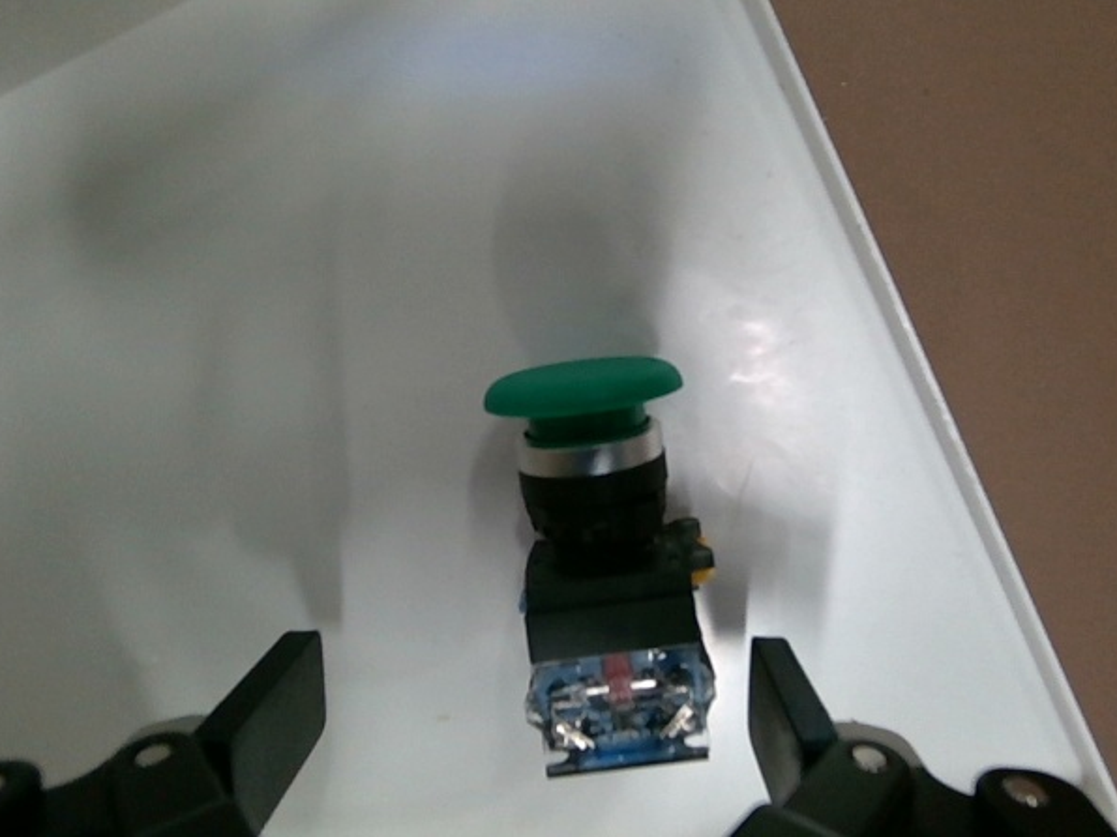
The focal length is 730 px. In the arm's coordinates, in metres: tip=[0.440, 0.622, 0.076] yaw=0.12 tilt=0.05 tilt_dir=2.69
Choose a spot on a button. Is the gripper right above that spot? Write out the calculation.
Button: at (587, 502)
Spot straight below the gripper: (543, 654)
Gap right in the image ≈ 0.011 m
Gap up in the image ≈ 0.040 m
Image right, in the arm's axes = (cos(yaw), sin(yaw)) = (cos(0.12), sin(0.12)) = (0.993, 0.120)
Image up, in the arm's axes = (-sin(yaw), cos(yaw)) = (-0.120, 0.993)
Move = gap right · image right + gap up · image up = 0.011 · (0.993, 0.120) + 0.040 · (-0.120, 0.993) = (0.006, 0.041) m
New position = tip + move = (0.440, 0.622) + (0.006, 0.041) = (0.446, 0.663) m
Length of the move = √(0.006² + 0.041²) = 0.041 m
Lined up (within 0.02 m)? 0.041 ≥ 0.02, so no
